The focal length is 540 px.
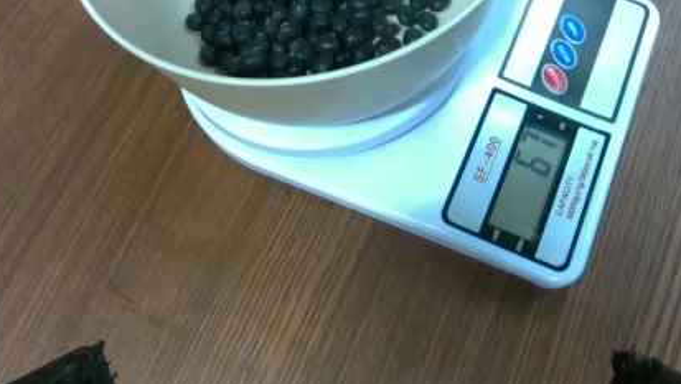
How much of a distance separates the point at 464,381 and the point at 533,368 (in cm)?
2.9

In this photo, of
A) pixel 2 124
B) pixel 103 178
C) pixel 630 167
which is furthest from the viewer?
pixel 2 124

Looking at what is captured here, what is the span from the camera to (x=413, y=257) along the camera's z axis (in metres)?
0.240

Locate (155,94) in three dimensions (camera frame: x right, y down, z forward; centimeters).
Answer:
(-9.8, -5.2, 29.0)

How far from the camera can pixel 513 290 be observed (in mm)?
229

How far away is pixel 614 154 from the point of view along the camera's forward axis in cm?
22.6

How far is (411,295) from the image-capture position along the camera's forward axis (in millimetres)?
234

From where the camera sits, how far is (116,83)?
29.6cm

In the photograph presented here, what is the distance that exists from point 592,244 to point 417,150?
8.8 cm

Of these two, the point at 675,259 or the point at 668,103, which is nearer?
the point at 675,259

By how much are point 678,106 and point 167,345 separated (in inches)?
10.37

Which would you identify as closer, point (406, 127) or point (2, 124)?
point (406, 127)

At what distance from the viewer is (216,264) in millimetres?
252

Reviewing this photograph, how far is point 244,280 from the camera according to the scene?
248 mm

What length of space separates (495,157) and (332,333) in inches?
4.11

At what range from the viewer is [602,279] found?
0.738ft

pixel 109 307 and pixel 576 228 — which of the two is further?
pixel 109 307

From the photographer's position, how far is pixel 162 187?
0.271 meters

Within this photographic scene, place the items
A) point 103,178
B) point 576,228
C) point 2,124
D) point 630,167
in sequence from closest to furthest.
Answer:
point 576,228, point 630,167, point 103,178, point 2,124

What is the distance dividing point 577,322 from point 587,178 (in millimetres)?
61

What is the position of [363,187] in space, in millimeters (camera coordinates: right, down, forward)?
(10, -2, 231)

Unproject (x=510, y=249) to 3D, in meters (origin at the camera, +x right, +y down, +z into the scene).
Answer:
(0.070, 0.024, 0.216)

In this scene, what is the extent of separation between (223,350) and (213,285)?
29 mm
